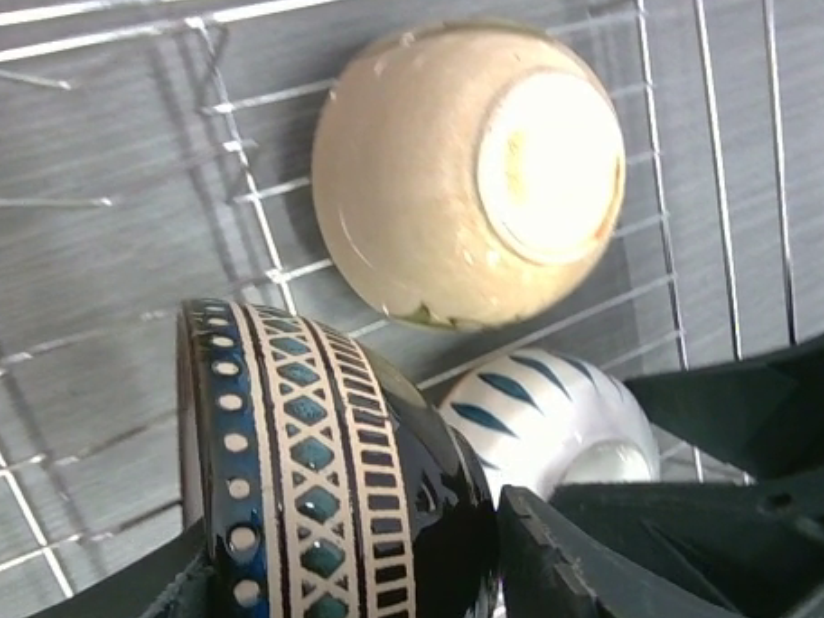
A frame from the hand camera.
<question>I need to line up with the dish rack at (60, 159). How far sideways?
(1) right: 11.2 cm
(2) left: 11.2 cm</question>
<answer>(2) left: 11.2 cm</answer>
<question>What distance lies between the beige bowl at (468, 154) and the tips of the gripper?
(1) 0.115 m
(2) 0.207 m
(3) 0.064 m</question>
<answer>(1) 0.115 m</answer>
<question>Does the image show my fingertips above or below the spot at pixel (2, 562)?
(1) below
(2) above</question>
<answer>(2) above</answer>
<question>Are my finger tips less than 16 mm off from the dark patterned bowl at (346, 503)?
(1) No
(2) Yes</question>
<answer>(1) No</answer>
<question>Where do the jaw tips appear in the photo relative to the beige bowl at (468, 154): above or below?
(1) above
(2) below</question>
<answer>(2) below</answer>
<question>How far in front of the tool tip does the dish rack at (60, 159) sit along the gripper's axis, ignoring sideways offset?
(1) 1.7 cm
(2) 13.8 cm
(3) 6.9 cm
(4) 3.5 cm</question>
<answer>(2) 13.8 cm</answer>
